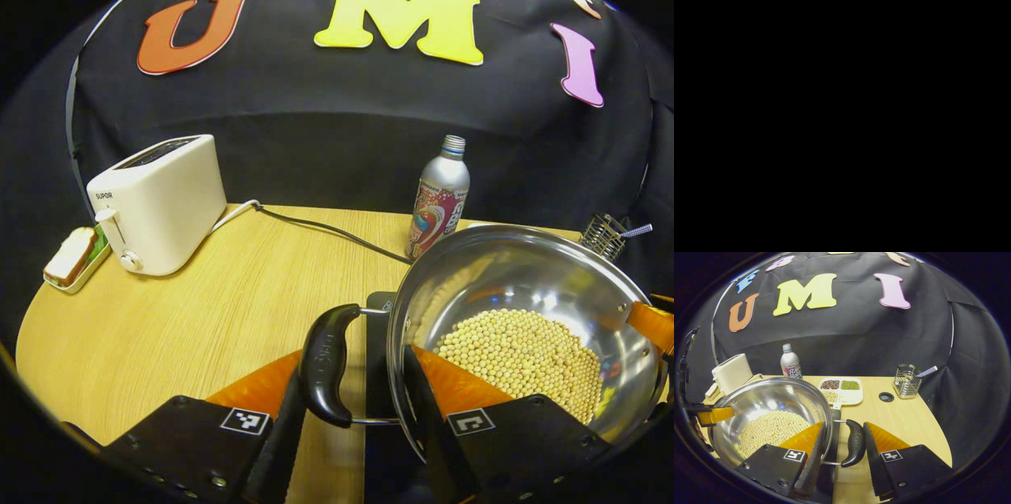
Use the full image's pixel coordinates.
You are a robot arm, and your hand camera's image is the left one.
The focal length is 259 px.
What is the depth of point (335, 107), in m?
0.427
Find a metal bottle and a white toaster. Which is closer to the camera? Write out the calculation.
Metal bottle: pixel (440, 199), depth ≈ 25.9 cm
White toaster: pixel (158, 203), depth ≈ 21.1 cm
Comparison: 21.1 < 25.9
Closer: white toaster
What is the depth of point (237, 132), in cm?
42.5
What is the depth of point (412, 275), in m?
0.165
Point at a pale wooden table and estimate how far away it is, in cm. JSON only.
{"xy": [190, 312], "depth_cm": 22.3}
